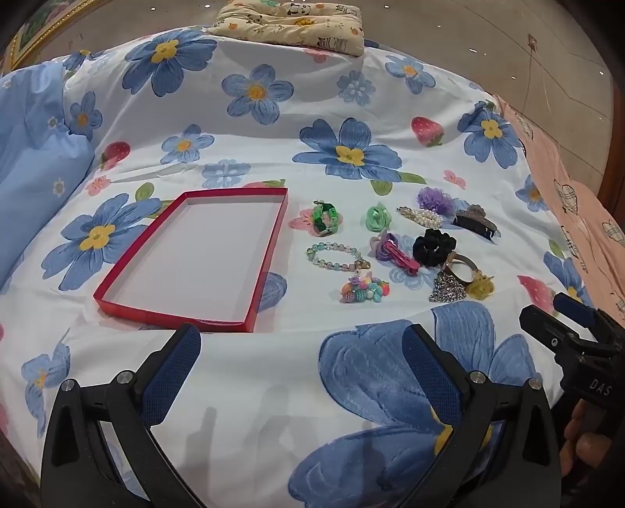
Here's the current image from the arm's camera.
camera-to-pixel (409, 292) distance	26.3 centimetres
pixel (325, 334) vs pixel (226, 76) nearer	pixel (325, 334)
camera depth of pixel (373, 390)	16.5 centimetres
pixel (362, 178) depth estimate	50.8 centimetres
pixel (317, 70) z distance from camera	49.8 centimetres
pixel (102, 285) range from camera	22.8 centimetres
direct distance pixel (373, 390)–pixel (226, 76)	67.7 centimetres
